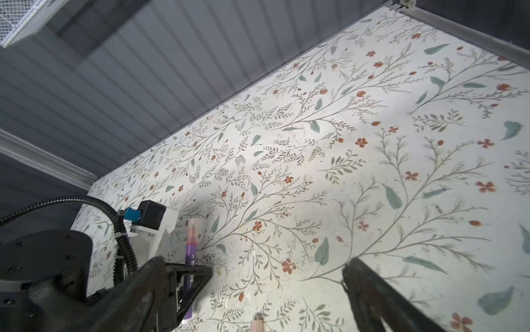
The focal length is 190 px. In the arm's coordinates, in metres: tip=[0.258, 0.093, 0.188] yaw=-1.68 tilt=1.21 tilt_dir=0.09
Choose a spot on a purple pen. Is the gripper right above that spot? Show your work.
Purple pen: at (190, 249)
Spot straight below the gripper: (324, 299)
Offset right in the picture ≈ -0.176 m
Offset up in the picture ≈ 0.063 m
Picture right, in the arm's axes = (cos(yaw), sin(yaw)) = (cos(-1.68), sin(-1.68)) = (-0.109, -0.994)
Picture up, in the arm's axes = (-sin(yaw), cos(yaw)) = (0.994, -0.109)
Move = offset right × picture right + offset up × picture up = -0.176 × (-0.109, -0.994) + 0.063 × (0.994, -0.109) = (0.082, 0.168) m
Target = tip + move = (0.258, 0.093) + (0.082, 0.168) = (0.340, 0.261) m
Length of the move = √(0.082² + 0.168²) = 0.187 m
Lined up (within 0.02 m)? 0.187 ≥ 0.02, so no
